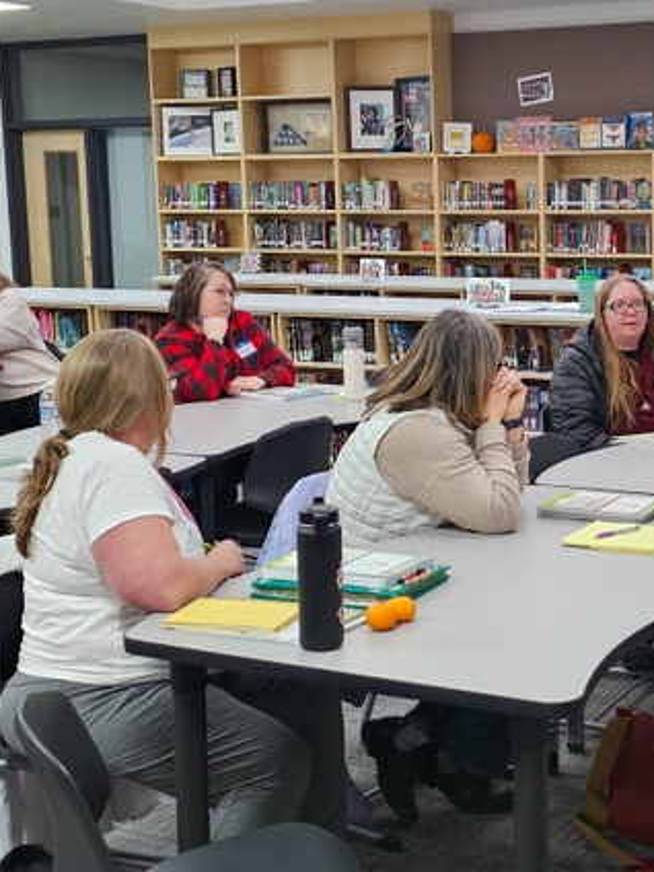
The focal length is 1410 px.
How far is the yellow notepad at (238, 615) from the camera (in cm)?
230.1
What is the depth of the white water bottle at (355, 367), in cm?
491.6
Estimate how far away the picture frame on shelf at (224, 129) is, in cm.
1123.4
